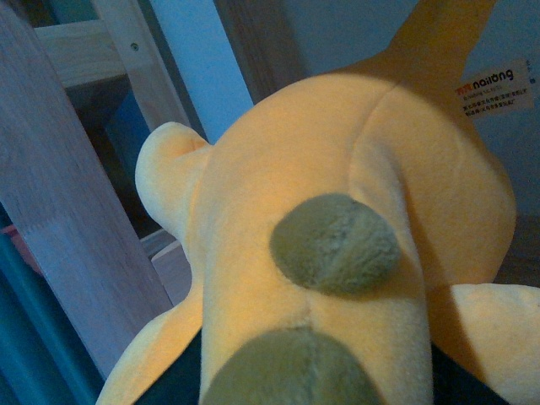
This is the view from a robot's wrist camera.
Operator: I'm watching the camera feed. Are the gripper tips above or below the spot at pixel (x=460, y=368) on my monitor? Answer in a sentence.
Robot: In the image, the gripper tips are above the spot at pixel (x=460, y=368).
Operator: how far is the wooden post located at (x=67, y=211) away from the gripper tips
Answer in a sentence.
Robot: The distance from the fingertips to the wooden post located at (x=67, y=211) is 0.213 m.
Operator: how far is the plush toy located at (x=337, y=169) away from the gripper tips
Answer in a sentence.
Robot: The distance from the fingertips to the plush toy located at (x=337, y=169) is 0.041 m.
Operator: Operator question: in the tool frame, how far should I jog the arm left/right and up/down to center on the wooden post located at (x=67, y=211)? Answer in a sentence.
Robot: The gripper should go 0.157 m to the left and 0.056 m down.
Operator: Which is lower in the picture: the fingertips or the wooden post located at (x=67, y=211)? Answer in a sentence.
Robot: In the picture, the fingertips appear lower than the wooden post located at (x=67, y=211).
